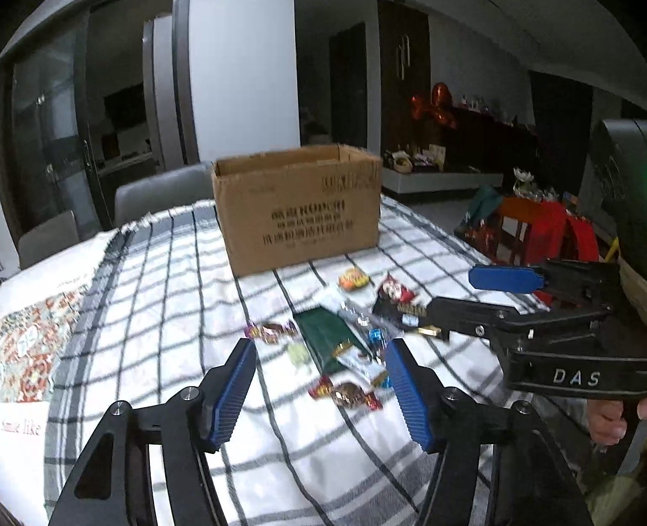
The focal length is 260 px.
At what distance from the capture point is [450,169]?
99.23 inches

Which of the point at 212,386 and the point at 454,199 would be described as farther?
the point at 454,199

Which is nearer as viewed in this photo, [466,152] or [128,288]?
[128,288]

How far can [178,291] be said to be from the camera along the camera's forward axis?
0.344 meters

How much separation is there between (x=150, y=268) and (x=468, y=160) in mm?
3363

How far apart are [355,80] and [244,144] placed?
205.0 cm

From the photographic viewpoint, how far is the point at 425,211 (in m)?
2.446

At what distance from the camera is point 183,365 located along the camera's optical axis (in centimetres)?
23.7

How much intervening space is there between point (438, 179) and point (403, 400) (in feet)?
9.081

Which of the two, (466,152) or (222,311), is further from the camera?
(466,152)

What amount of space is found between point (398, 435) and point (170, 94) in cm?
169.1

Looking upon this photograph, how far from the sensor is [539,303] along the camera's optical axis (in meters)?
0.292

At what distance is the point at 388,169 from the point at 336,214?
227.8 cm

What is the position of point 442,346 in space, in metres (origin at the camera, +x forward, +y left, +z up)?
(0.252, -0.130, -0.090)

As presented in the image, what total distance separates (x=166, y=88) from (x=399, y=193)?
210.8 centimetres

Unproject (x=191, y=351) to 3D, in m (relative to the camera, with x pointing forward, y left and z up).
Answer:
(0.253, 0.148, -0.098)

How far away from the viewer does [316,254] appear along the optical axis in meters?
0.391

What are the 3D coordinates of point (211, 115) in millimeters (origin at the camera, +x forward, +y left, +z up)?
(1151, 601, 808)

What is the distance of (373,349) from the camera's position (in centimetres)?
24.2

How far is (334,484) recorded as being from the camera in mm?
143

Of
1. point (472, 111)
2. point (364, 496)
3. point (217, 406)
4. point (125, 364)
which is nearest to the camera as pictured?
point (217, 406)

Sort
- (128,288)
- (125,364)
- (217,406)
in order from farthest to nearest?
1. (128,288)
2. (125,364)
3. (217,406)

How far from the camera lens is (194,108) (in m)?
1.092
